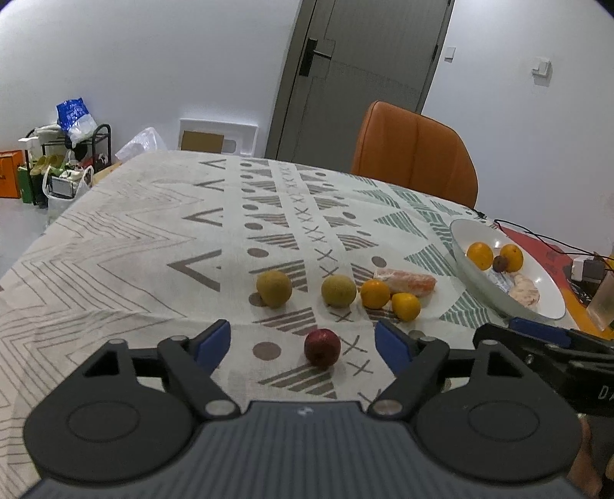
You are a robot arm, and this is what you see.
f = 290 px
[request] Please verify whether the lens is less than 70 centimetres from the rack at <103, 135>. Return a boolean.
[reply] False
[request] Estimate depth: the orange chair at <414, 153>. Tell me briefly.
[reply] Approximately 78.1 centimetres.
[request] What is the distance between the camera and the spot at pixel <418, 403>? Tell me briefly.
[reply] It's roughly 6.2 centimetres from the lens.
